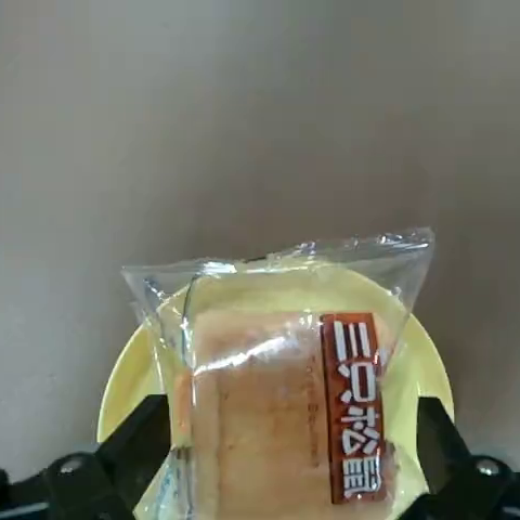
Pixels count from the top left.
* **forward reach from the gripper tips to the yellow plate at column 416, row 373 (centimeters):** 7.9
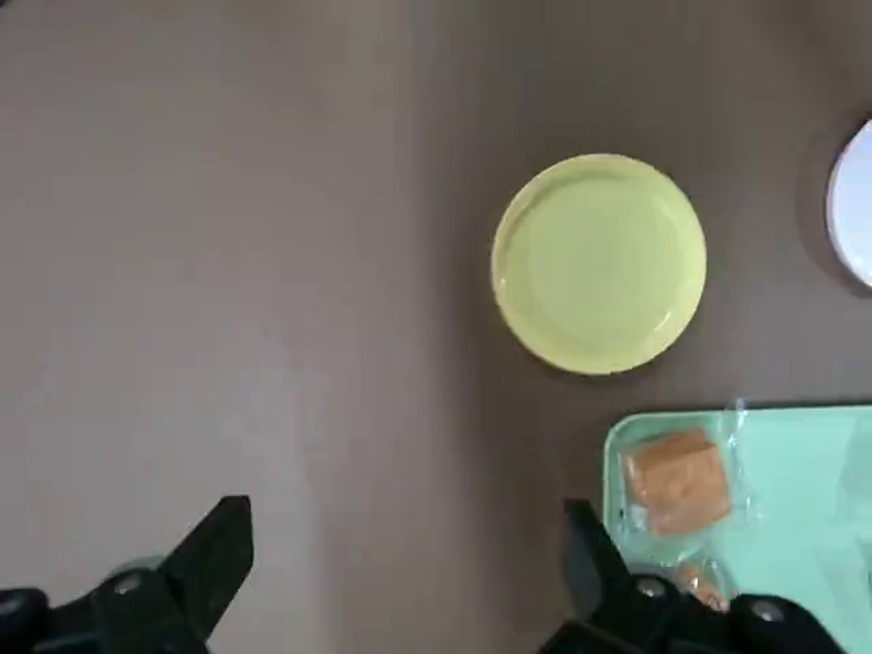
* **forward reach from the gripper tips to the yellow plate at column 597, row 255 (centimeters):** 32.0
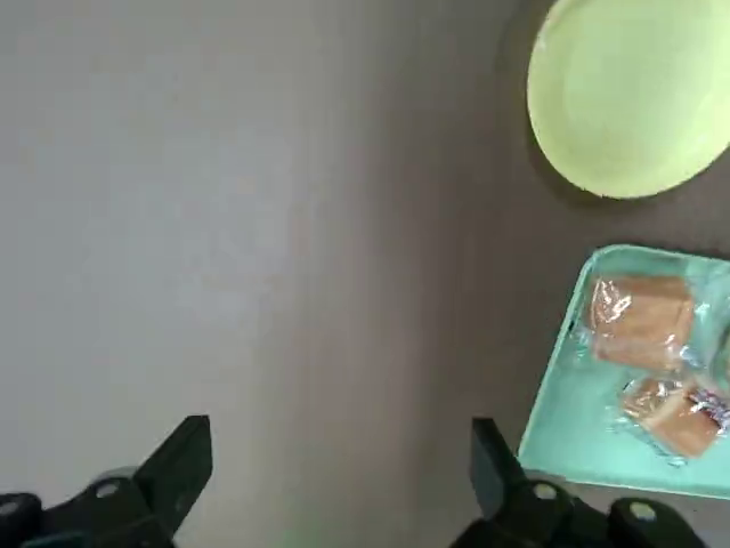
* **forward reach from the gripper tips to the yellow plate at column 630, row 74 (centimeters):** 22.5
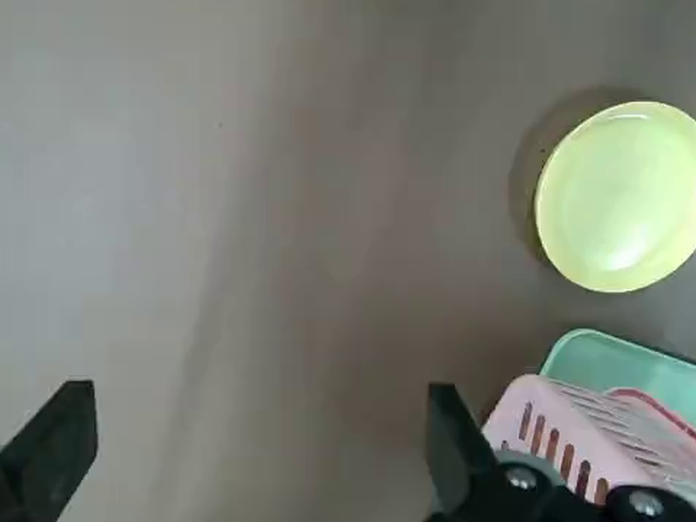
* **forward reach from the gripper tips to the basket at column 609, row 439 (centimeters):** 6.6
